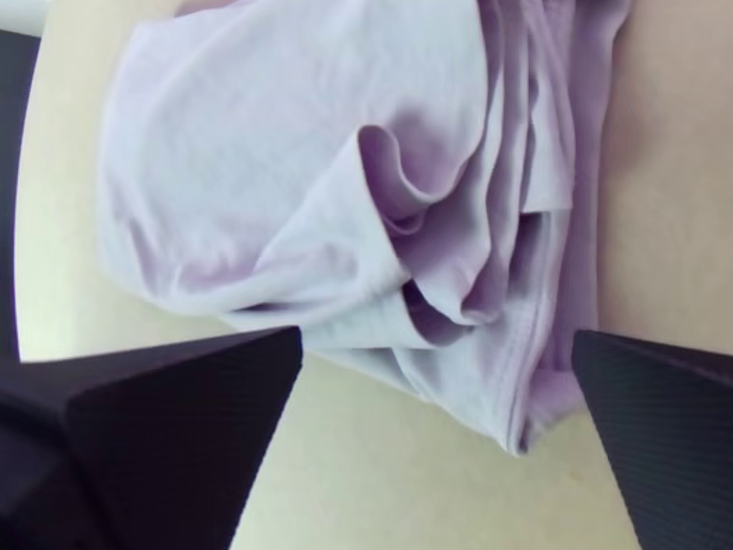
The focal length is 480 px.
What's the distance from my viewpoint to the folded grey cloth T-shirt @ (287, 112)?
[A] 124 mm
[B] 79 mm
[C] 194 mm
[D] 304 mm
[C]

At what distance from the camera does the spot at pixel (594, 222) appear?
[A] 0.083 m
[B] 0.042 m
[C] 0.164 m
[C]

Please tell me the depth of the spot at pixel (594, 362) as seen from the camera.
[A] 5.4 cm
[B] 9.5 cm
[B]

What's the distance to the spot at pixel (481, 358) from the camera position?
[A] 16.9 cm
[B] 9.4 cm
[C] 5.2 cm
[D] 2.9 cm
[A]

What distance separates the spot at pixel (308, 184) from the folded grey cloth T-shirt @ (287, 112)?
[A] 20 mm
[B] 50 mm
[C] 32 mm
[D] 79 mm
[C]

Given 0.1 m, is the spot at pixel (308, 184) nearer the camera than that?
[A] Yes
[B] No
[B]

